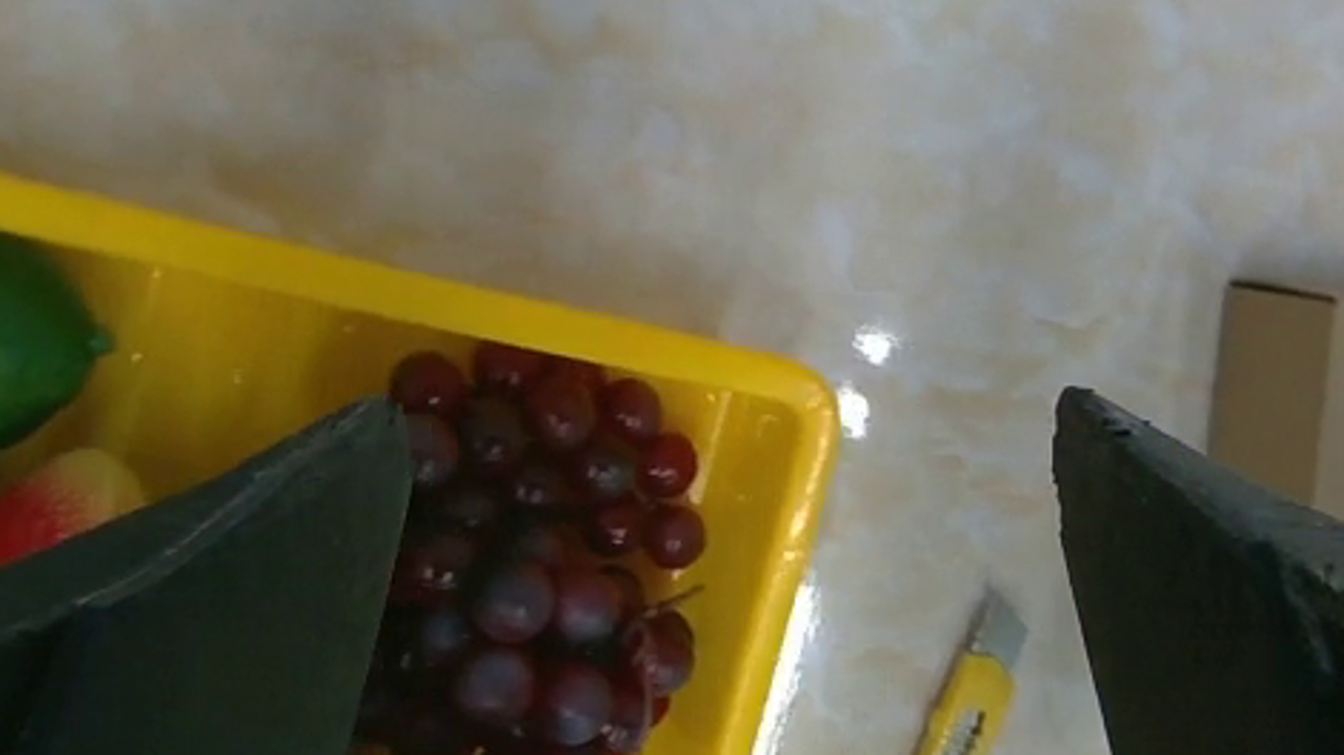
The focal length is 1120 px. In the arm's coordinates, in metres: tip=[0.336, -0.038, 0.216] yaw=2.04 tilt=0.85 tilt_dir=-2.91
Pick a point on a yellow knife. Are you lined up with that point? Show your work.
Yellow knife: pixel (967, 736)
Spot straight below the gripper: (587, 328)
Error right in the picture: about 0.136 m
Error up in the picture: about -0.149 m
Picture right, in the arm's axes = (cos(yaw), sin(yaw)) = (cos(2.04), sin(2.04)) = (-0.452, 0.892)
Picture up, in the arm's axes = (-sin(yaw), cos(yaw)) = (-0.892, -0.452)
Move = error right * picture right + error up * picture up = 0.136 * (-0.452, 0.892) + (-0.149) * (-0.892, -0.452) = (0.071, 0.189) m
New position = tip + move = (0.336, -0.038) + (0.071, 0.189) = (0.407, 0.151) m
Length of the move = sqrt(0.071^2 + 0.189^2) = 0.202 m
Lined up (within 0.02 m)? 0.202 >= 0.02, so no
